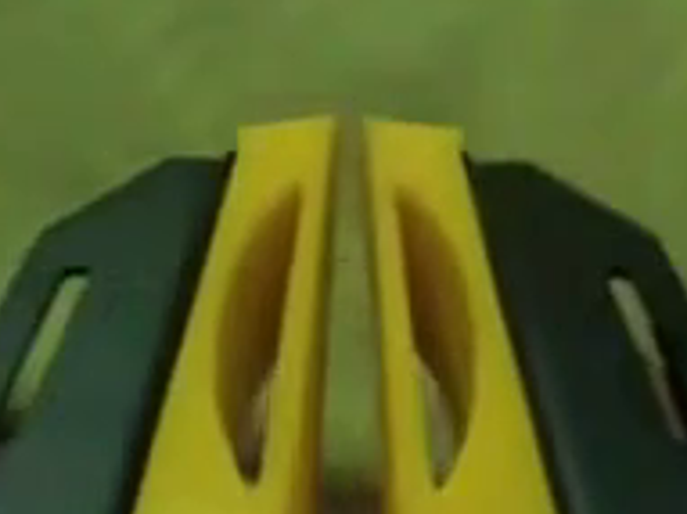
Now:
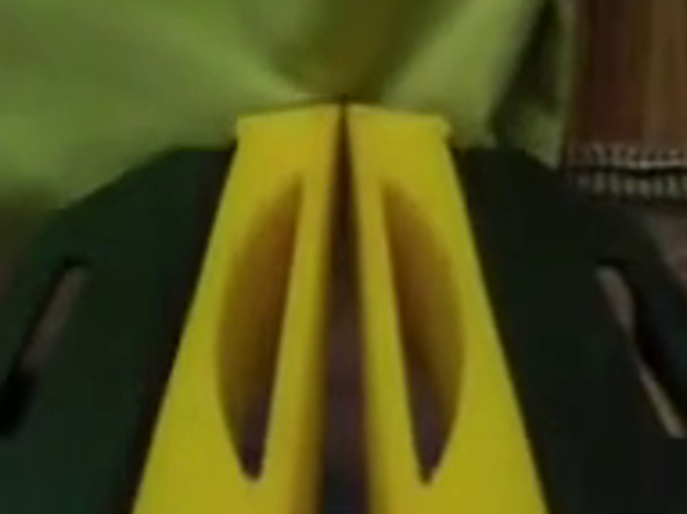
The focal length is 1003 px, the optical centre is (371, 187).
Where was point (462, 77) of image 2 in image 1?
hidden
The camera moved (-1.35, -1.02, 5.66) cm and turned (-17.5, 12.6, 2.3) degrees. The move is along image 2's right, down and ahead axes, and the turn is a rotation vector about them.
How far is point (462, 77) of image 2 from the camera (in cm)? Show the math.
Match in image 1: hidden, so can't triangulate
Depth by eye ≈ 18.0 cm
